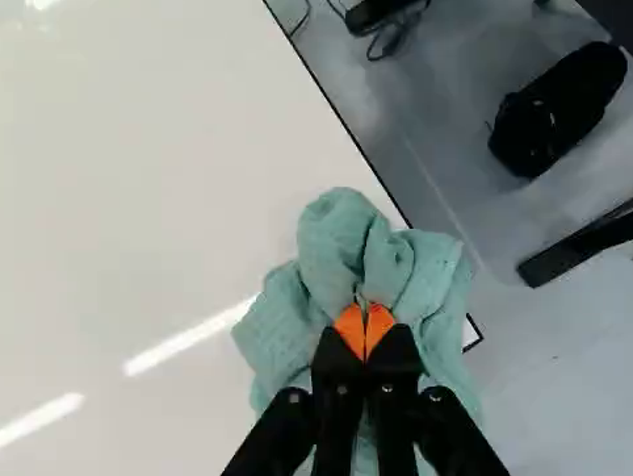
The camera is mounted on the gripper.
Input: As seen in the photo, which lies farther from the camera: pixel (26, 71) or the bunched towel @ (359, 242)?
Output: Pixel (26, 71).
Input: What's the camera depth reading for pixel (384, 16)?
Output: 1197 millimeters.
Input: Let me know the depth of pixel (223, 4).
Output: 319 millimeters.
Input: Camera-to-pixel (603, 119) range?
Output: 950 millimeters.
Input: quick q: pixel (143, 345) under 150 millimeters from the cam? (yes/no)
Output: No.
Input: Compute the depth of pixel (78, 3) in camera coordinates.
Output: 354 millimeters.
